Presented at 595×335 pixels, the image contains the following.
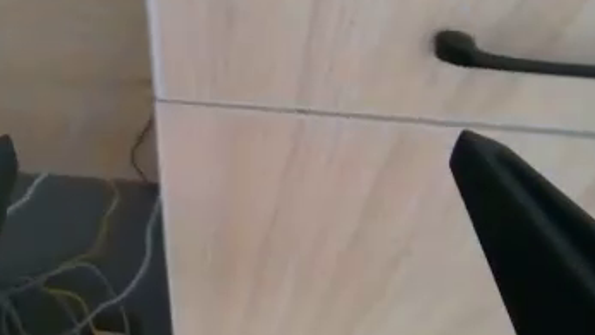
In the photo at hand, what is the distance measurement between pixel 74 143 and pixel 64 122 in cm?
6.5

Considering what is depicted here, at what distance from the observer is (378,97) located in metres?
0.367

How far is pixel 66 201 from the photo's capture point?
1200mm

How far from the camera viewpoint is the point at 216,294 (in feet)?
2.082

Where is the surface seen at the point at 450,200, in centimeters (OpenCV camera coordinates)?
(12.0, 2.7, 48.5)

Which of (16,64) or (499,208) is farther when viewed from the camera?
(16,64)

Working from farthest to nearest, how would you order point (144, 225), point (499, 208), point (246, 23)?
1. point (144, 225)
2. point (246, 23)
3. point (499, 208)

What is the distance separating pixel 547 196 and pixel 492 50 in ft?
0.806

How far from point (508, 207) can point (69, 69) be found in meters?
1.007

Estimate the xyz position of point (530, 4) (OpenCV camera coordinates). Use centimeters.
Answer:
(11.5, -8.2, 30.9)

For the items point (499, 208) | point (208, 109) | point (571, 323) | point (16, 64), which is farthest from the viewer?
point (16, 64)

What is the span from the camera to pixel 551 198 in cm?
10.9

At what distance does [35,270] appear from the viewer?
1115 mm

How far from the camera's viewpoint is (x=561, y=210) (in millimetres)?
106

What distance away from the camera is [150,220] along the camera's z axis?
1.209m

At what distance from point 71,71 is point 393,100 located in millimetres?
797

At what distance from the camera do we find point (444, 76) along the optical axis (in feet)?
1.154

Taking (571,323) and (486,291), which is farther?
(486,291)

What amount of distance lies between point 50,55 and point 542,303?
3.323 feet

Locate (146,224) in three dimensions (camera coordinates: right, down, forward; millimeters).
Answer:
(-334, 127, 1203)

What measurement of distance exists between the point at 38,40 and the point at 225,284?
0.605 meters

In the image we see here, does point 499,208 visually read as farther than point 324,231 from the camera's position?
No

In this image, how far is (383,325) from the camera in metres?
0.714
